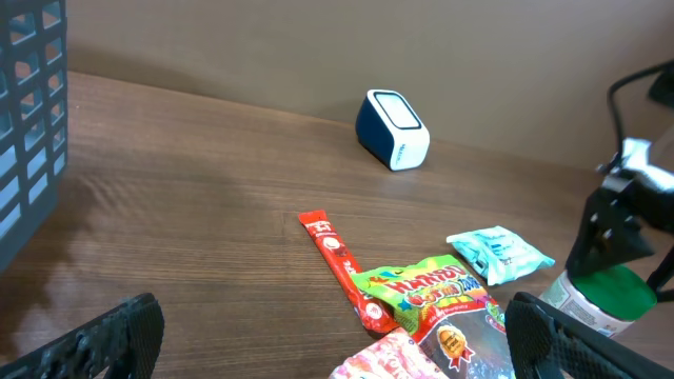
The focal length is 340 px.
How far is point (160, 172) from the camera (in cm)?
38.1
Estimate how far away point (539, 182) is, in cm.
70.4
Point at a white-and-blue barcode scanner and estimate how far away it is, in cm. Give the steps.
Location: (392, 132)
Endpoints: (363, 102), (422, 161)
Size in the image = √((422 − 363)² + (161 − 102)²) = 83 px
Actual size ≈ 13.7 cm
Depth = focal length × actual size ÷ size in the image = 340 × 13.7 ÷ 83 = 56.1 cm
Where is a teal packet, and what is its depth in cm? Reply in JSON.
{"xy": [499, 254], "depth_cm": 39.5}
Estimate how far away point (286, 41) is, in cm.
55.0
